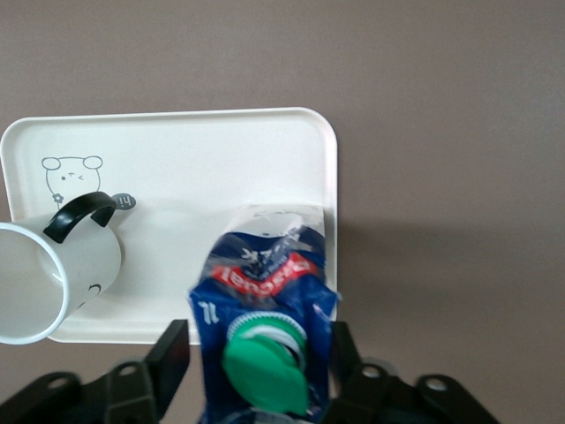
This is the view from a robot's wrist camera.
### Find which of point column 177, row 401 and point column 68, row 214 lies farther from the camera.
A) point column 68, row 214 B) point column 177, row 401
B

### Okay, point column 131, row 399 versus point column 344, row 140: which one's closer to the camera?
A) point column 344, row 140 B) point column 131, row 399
B

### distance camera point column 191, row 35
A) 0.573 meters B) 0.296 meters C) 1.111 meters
B

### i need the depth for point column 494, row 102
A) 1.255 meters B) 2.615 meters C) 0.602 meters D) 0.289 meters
D

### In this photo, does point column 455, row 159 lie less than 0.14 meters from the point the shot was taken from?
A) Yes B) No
B

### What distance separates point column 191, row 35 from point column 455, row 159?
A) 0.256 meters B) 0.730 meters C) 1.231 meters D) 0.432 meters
A

